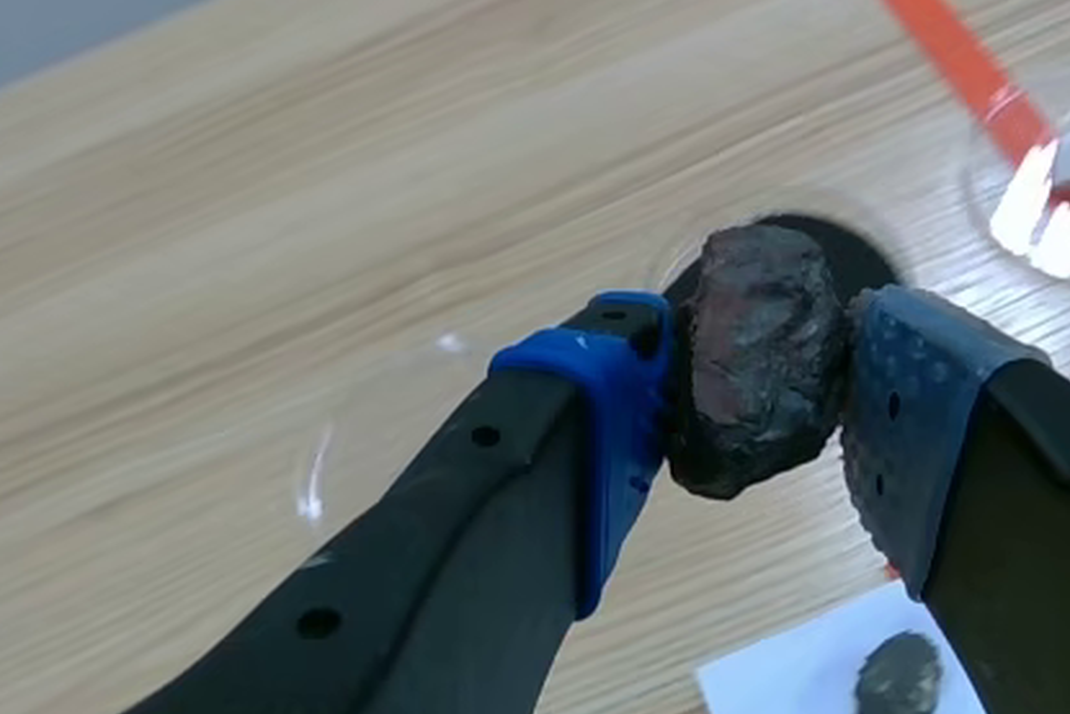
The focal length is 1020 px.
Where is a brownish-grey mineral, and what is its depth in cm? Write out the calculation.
Pixel: (759, 400)
Opposite edges: (748, 486), (778, 227)
Apparent size = sqrt((778 - 748)**2 + (486 - 227)**2) = 261 px
Real size ~ 3.3 cm
Depth = focal length * real size / apparent size = 1020 * 3.3 / 261 = 12.9 cm
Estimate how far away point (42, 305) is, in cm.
40.4
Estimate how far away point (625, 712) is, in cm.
27.8
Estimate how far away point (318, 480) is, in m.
0.336
